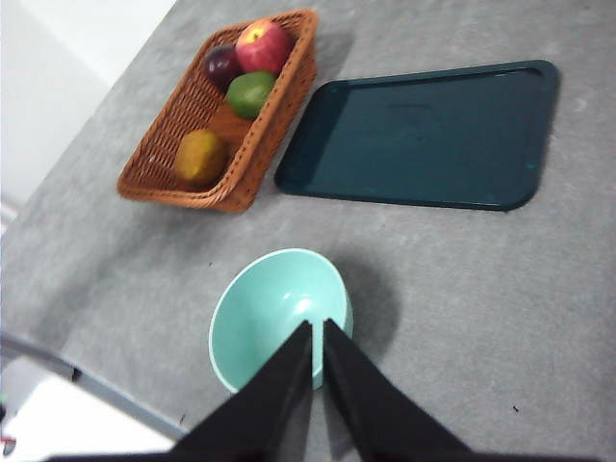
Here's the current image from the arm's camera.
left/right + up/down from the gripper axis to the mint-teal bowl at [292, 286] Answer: Move 2.1 centimetres left and 11.5 centimetres down.
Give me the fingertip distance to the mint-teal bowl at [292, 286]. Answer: Around 26.4 centimetres, I'd say.
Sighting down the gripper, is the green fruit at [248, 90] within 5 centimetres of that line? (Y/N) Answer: N
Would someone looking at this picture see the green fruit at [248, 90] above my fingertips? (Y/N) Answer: Y.
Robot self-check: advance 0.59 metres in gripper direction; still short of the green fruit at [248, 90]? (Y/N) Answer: N
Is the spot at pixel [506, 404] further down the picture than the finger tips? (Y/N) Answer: Y.
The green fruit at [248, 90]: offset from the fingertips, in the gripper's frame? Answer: You'd move 7.8 centimetres left, 3.9 centimetres up and 43.0 centimetres forward.
